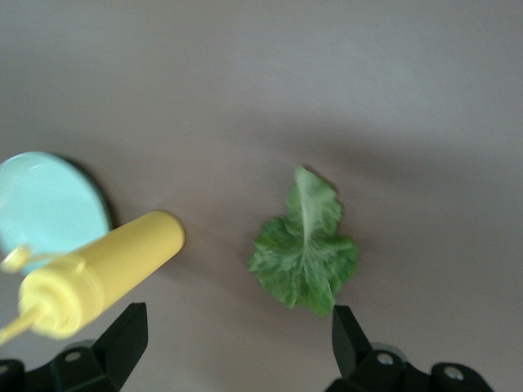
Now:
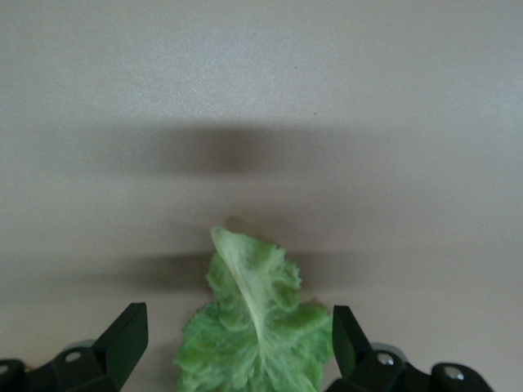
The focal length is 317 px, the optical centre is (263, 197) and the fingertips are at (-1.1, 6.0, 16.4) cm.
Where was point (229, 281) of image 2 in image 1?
[297, 202]
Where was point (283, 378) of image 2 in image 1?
[312, 275]
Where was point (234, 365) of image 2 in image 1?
[286, 254]
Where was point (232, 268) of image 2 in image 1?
[300, 193]
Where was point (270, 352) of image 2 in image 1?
[309, 255]
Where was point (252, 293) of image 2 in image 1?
[308, 212]
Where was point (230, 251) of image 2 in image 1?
[302, 181]
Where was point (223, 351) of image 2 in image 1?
[281, 246]
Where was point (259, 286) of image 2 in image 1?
[313, 208]
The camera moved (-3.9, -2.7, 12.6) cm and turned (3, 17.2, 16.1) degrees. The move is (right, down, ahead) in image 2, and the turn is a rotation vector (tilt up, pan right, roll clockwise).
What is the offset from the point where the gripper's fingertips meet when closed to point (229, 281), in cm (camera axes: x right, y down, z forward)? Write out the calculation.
Match in image 1: (297, 202)
Lens distortion: small
With the camera's turn undone = (297, 202) rotated by (-3, -17.2, -16.1) degrees = (205, 222)
Shift in y = 222 − 281 = -59 px
Pixels from centre = 222 − 197 = 25 px
Depth = (focal length × move down − pixels from centre × move ahead) ÷ shift = (317 × (-2.7) − 25 × 12.6) ÷ (-59) = (-855.9 − 315) ÷ (-59) = -1170.9 ÷ (-59) = 19.8 cm
Right of the camera = (x − centre x) × depth ÷ focal length = (229 − 263) × 19.8 ÷ 317 = -2.1 cm
Down from the camera = (y − centre y) × depth ÷ focal length = (281 − 197) × 19.8 ÷ 317 = 5.2 cm
Offset = (right, down, depth) − fingertips = (-2.1, 5.2, 19.8) − (-1.1, 6.0, 16.4) = (-1.0, -0.8, 3.4) cm
Between the fingers? no
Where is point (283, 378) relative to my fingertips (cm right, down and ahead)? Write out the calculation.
Match in image 1: (312, 275)
Lens distortion: small
With the camera's turn undone = (312, 275) rotated by (-3, -17.2, -16.1) degrees = (240, 288)
Shift in y = 288 − 378 = -90 px
Pixels from centre = 288 − 197 = 91 px
Depth = (focal length × move down − pixels from centre × move ahead) ÷ shift = (317 × (-2.7) − 91 × 12.6) ÷ (-90) = (-855.9 − 1146.6) ÷ (-90) = -2002.5 ÷ (-90) = 22.2 cm
Right of the camera ≈ 1.4 cm
Down from the camera ≈ 12.8 cm
Offset = (right, down, depth) − fingertips = (1.4, 12.8, 22.2) − (-1.1, 6.0, 16.4) = (2.5, 6.8, 5.8) cm
Between the fingers? no
